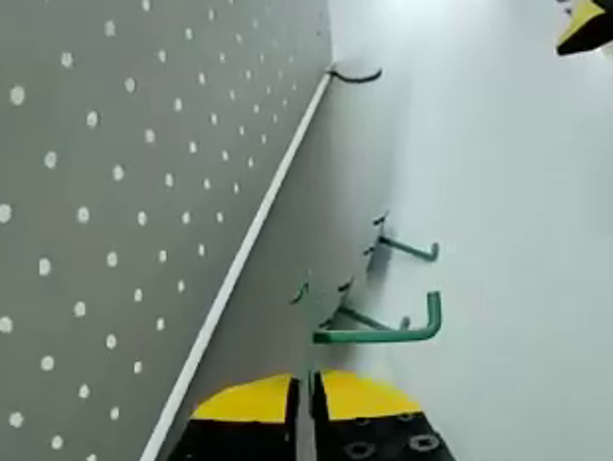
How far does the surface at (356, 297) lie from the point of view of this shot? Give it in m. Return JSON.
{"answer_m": 0.254}
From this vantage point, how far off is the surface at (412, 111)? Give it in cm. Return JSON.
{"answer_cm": 38.0}
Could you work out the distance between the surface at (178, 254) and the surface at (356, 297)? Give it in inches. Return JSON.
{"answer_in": 4.3}
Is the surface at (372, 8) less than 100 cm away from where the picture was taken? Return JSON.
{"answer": true}
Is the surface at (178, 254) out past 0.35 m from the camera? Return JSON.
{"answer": false}
